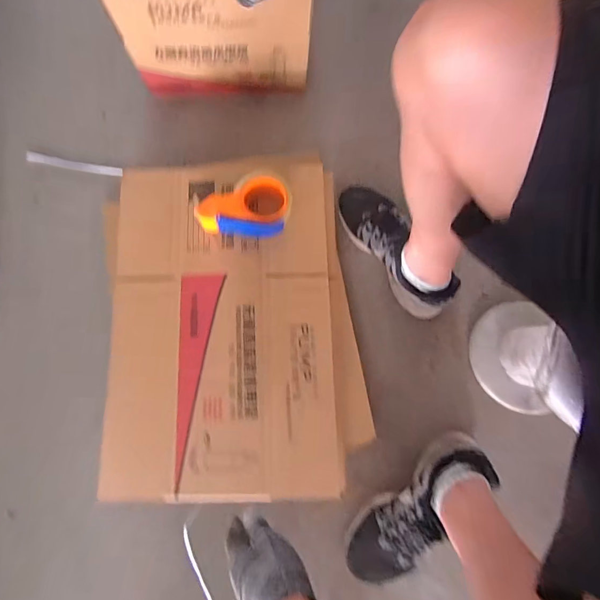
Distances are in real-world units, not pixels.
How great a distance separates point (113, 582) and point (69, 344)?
1.488 feet

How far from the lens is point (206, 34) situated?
587 mm

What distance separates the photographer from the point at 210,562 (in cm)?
67.5

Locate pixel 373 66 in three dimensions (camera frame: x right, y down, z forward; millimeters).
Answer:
(186, -603, 863)

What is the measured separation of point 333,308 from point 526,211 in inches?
14.35

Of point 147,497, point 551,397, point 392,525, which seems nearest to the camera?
point 551,397

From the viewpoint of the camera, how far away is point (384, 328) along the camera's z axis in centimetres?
71.3

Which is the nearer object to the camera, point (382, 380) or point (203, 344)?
point (203, 344)

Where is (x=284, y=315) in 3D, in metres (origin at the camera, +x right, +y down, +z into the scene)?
(-0.030, 0.021, 0.615)

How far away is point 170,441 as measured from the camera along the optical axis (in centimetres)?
56.9

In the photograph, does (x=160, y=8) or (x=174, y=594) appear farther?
(x=174, y=594)

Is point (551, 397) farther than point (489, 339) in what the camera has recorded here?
No

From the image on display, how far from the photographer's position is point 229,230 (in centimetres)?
59.2

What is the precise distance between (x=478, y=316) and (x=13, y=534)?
0.955 metres

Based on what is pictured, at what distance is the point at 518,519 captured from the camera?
0.728m

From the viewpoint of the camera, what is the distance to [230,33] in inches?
23.30

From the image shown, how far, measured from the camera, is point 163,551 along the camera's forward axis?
0.716 meters

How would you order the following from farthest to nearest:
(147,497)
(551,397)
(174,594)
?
(174,594) > (147,497) > (551,397)

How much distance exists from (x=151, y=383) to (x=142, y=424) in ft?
0.200

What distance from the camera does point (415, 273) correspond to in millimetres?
604

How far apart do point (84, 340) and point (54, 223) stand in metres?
0.269

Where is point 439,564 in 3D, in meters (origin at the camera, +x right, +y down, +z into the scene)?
(0.235, 0.449, 0.693)

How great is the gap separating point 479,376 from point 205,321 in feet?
1.719
